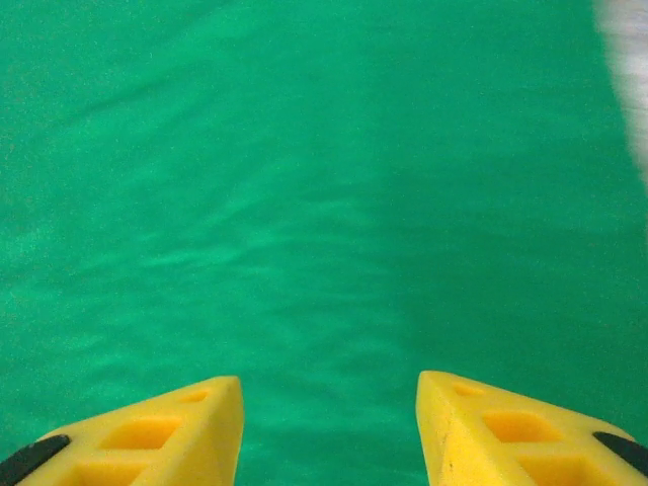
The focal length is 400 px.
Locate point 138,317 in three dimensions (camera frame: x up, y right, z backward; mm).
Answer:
(-41, -104, -218)

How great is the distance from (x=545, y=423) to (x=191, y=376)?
0.17 meters

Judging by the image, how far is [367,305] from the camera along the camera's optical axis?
0.586 ft

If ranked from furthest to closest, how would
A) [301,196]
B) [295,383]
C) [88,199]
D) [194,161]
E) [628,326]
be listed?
1. [88,199]
2. [194,161]
3. [301,196]
4. [295,383]
5. [628,326]

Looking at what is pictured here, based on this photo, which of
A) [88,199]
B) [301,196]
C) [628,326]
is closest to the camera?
[628,326]

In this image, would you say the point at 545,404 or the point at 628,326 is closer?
the point at 545,404

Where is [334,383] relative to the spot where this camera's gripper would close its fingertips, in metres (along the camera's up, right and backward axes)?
(-0.026, 0.003, -0.080)

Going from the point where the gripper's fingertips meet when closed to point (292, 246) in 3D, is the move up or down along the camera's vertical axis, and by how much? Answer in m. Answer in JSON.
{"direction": "up", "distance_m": 0.034}

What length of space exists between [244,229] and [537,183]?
142mm

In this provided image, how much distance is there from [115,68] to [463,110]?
0.25 meters

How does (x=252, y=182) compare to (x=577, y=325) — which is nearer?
(x=577, y=325)

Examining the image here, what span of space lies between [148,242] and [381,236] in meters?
0.14

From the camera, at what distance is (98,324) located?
22.5 centimetres

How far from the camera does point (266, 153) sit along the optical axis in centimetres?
22.0

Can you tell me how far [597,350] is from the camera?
0.14 meters

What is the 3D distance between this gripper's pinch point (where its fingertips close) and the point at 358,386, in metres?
0.08

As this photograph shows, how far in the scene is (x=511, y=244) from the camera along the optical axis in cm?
16.5

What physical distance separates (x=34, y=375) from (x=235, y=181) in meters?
0.17

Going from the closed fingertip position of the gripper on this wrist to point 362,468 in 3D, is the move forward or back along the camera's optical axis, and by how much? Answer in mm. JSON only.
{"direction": "forward", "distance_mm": 67}

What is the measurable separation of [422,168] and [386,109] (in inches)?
1.57

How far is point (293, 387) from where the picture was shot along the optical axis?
0.18 meters

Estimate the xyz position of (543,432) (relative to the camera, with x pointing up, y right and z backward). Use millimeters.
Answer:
(-33, 38, -68)

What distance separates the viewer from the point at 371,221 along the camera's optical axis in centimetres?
18.9

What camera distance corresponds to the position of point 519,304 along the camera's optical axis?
0.16 meters

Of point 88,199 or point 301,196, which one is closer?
point 301,196

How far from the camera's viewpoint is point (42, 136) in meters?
0.29

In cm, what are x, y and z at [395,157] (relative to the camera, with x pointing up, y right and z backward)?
(4.2, 3.4, -19.4)
